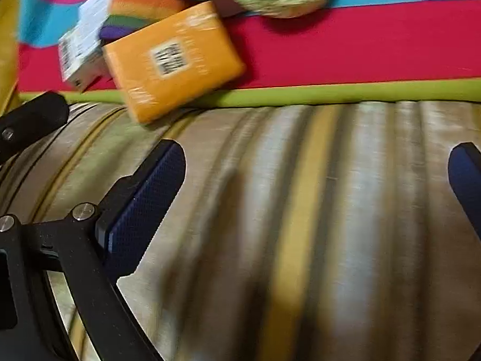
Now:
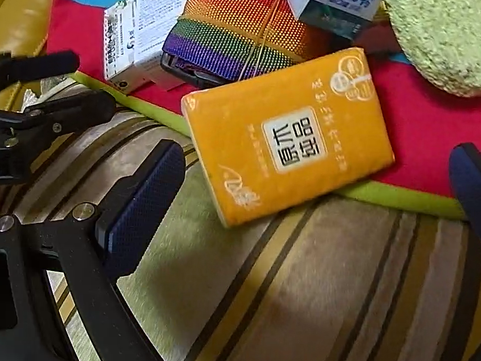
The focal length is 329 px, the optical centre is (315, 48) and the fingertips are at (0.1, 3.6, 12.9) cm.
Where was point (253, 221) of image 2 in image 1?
[157, 125]
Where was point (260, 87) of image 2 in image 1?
[146, 32]
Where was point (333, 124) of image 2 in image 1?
[192, 45]
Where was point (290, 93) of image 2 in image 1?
[163, 31]
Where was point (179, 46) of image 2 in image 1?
[106, 31]
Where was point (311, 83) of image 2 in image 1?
[175, 24]
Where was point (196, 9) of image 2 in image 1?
[114, 8]
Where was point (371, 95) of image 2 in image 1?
[217, 26]
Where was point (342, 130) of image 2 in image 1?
[199, 48]
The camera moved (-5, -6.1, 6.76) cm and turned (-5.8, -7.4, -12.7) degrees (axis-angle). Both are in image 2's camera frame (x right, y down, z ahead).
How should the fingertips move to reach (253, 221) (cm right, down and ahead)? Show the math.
Match in image 1: (157, 125)
Lens distortion: too large to triangulate
Depth by eye ≈ 11.9 cm
Right of the camera ≈ -2.6 cm
Down from the camera ≈ 7.0 cm
From the fingertips = (right, down, depth) − fingertips = (-2.6, 7.0, 11.9) − (0.1, 3.6, 12.9) = (-2.7, 3.4, -1.0) cm
Between the fingers? no
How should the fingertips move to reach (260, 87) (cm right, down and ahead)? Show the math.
Match in image 1: (146, 32)
Lens distortion: too large to triangulate
Depth by eye ≈ 11.6 cm
Right of the camera = (x − centre x) × depth ÷ focal length = (260 − 315) × 11.6 ÷ 329 = -1.9 cm
Down from the camera = (y − centre y) × depth ÷ focal length = (87 − 48) × 11.6 ÷ 329 = 1.4 cm
From the fingertips = (right, down, depth) − fingertips = (-1.9, 1.4, 11.6) − (0.1, 3.6, 12.9) = (-2.0, -2.2, -1.3) cm
Between the fingers? no
